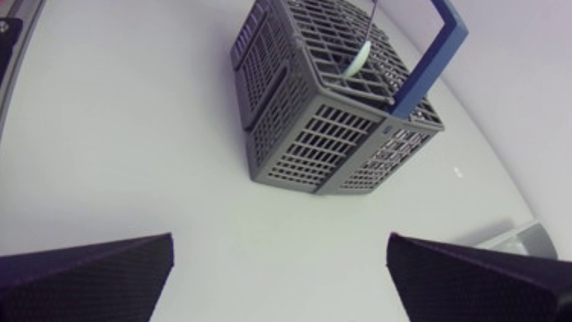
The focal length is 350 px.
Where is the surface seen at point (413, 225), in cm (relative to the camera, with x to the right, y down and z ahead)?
(15.0, 7.7, 38.6)

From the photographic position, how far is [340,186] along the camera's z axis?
0.33 m

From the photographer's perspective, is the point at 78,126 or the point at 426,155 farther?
the point at 426,155

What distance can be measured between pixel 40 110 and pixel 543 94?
2.875ft

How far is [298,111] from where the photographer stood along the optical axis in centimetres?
25.3

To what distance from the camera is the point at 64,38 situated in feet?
1.00

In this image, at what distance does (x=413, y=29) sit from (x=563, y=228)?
0.68m

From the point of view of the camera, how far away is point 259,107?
1.039ft

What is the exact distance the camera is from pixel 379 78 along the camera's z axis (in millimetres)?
264

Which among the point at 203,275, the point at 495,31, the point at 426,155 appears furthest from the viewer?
the point at 495,31

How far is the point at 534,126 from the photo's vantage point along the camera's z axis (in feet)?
2.07

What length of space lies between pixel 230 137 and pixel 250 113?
1.22 inches

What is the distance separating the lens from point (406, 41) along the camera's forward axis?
2.945 ft

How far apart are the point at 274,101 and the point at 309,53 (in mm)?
58

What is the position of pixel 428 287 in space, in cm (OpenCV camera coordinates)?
(3.6, 3.2, 7.8)

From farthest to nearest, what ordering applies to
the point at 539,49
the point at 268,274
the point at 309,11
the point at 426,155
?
the point at 539,49 → the point at 426,155 → the point at 309,11 → the point at 268,274

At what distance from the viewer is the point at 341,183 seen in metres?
0.33

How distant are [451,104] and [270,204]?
2.043ft

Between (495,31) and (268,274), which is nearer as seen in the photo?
(268,274)

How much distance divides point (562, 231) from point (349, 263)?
1.994 ft

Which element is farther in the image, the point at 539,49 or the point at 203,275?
the point at 539,49

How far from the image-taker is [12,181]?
0.20 meters

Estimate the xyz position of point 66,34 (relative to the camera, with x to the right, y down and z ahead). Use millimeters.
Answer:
(-244, -140, 309)
